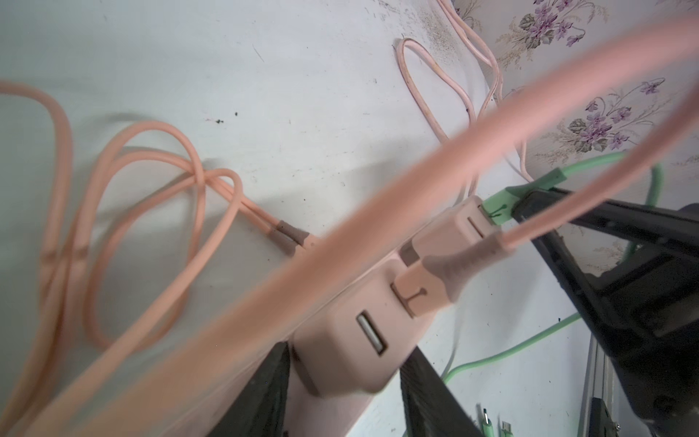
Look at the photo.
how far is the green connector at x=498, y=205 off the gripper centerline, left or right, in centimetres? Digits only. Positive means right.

+8.2

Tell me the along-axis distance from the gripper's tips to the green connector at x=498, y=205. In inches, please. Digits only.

2.2

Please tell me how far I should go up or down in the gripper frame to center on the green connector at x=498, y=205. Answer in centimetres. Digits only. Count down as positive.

-3.4

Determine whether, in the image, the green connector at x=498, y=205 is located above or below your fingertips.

above

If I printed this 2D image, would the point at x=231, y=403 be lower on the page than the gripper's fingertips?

yes

